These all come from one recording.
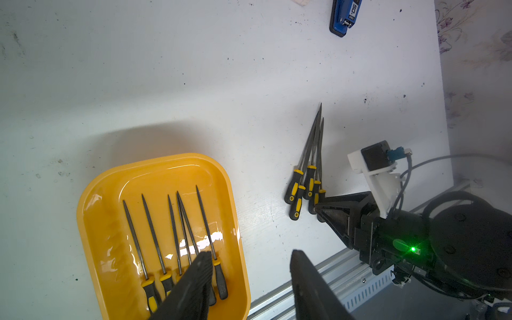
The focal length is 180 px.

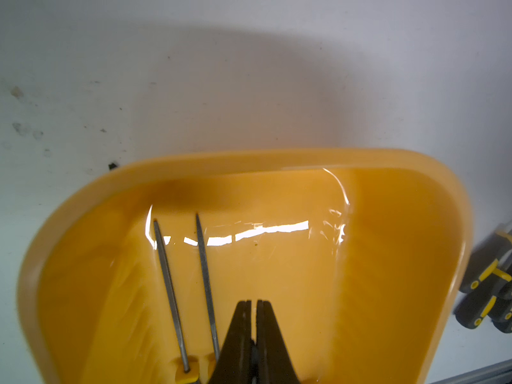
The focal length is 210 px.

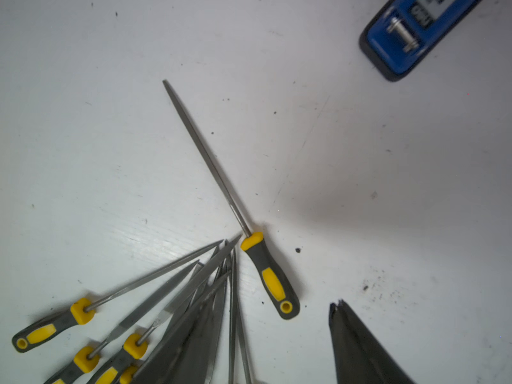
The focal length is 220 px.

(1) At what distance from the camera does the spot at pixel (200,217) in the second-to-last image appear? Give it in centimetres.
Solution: 13.2 centimetres.
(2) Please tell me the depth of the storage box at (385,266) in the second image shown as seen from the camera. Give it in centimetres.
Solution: 13.0 centimetres.
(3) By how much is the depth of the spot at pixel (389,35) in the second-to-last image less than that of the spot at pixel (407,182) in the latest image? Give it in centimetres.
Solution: 2.0 centimetres.
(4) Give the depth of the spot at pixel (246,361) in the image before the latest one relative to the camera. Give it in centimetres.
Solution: 6.4 centimetres.
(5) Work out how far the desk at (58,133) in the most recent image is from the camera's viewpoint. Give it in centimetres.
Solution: 16.2 centimetres.
